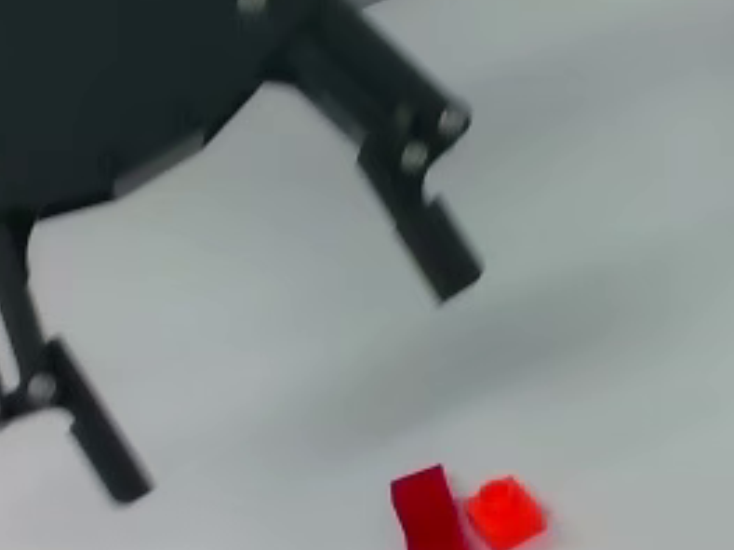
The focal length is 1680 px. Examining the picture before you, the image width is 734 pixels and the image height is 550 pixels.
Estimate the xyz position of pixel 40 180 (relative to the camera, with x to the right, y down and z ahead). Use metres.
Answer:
(-0.065, -0.019, 0.343)

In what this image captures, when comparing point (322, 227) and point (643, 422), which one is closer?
point (643, 422)

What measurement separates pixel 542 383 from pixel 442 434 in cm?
3.3

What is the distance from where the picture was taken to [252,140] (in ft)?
2.20

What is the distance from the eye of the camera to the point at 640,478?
0.44 m

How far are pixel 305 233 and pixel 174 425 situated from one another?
0.10 metres

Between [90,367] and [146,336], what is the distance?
0.070ft

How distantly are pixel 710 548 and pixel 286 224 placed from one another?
0.795 feet

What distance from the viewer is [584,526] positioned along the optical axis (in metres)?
0.43

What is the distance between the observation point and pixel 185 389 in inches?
21.51

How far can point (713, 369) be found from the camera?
46.6cm

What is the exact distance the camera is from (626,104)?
596mm

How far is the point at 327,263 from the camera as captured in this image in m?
0.58

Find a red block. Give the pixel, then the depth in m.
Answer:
[436, 534], 0.432 m

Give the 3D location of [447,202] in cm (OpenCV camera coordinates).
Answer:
(2.8, -2.5, 58.4)

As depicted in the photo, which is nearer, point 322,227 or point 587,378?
point 587,378

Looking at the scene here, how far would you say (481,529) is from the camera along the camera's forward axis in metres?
0.44
